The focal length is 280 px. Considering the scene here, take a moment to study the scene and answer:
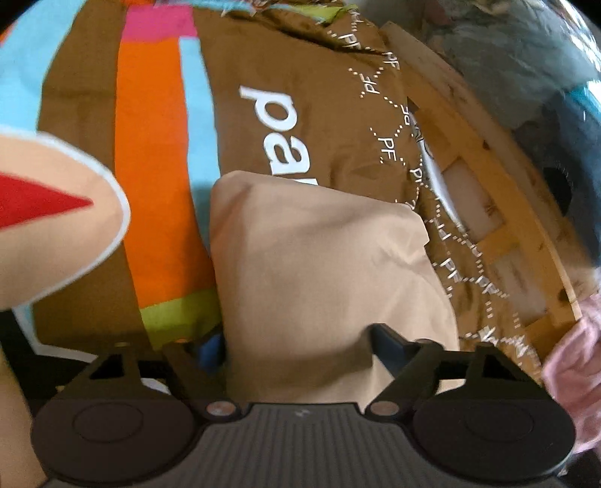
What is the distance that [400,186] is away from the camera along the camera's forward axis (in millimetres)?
332

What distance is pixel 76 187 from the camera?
0.123 m

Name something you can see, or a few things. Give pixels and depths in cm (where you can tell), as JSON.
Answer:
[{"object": "blanket", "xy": [575, 360]}, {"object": "garment", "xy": [319, 270], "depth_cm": 13.6}, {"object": "bedspread", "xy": [158, 150], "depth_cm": 16.7}]

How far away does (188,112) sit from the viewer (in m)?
0.186

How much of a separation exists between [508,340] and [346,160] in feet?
0.979

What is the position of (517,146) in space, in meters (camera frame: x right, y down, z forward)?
(0.365, -0.193, 0.341)

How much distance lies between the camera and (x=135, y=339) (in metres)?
0.124

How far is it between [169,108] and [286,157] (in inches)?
4.86

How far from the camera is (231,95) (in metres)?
0.222

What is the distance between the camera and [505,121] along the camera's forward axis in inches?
13.01

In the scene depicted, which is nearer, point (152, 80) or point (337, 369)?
point (337, 369)

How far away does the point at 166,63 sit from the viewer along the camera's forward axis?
0.178 m

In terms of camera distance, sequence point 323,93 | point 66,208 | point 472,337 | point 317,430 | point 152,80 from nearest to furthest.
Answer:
point 317,430
point 66,208
point 152,80
point 472,337
point 323,93

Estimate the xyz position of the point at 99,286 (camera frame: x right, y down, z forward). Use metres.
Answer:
(-0.110, 0.015, 0.121)

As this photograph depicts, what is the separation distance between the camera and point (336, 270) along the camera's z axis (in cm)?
13.9

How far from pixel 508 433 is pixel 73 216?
0.205m

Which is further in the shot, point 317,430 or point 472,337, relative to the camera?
point 472,337

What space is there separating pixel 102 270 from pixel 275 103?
234 mm
